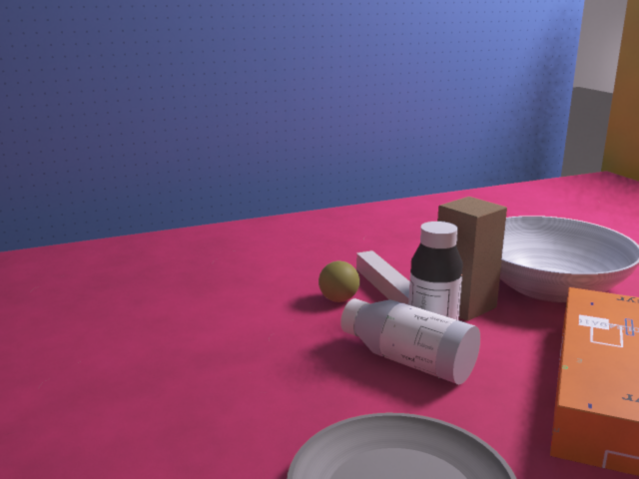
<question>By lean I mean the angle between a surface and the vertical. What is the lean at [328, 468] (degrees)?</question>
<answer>67</answer>
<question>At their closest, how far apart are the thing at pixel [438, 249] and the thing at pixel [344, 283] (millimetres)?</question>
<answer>64</answer>
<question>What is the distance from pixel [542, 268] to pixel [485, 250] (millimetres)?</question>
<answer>154</answer>
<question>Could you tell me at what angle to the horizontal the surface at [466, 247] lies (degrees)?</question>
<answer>90</answer>
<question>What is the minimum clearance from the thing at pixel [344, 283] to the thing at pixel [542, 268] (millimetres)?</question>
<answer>124</answer>
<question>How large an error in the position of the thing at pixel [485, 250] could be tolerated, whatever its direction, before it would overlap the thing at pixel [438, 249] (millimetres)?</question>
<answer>22</answer>
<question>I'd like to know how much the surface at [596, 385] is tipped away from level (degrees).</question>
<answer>0</answer>
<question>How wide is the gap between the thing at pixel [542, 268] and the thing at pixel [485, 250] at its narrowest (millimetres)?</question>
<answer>5</answer>
